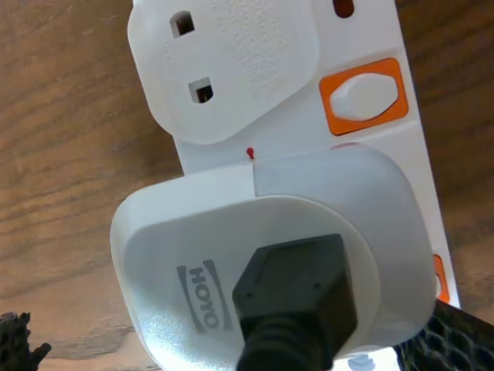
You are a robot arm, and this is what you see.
(1) Q: how far are the fingertips from the orange switch near column 364, row 95? Measure in cm.
Solution: roughly 7.5 centimeters
(2) how much sideways and how much vertical for the gripper to target the socket near column 411, row 157
Measure in cm.
Solution: The offset is 5.7 centimeters to the right and 4.2 centimeters up.
(3) Tell the distance of the fingers tips to the white adapter near column 175, row 258. Measure in cm.
Solution: The fingertips are 2.8 centimeters from the white adapter near column 175, row 258.
(4) The charger near column 289, row 297: offset from the fingertips, in the hand frame? Measure in cm.
Solution: Go 1.2 centimeters to the right, 4.2 centimeters up and 3.6 centimeters back.
